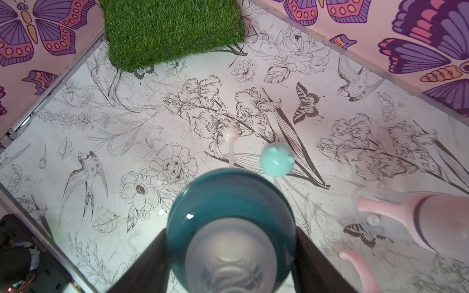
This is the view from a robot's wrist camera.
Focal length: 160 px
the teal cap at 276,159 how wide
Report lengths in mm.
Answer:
67
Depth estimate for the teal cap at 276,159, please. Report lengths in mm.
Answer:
310
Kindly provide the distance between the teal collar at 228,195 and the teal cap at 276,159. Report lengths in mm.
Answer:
252
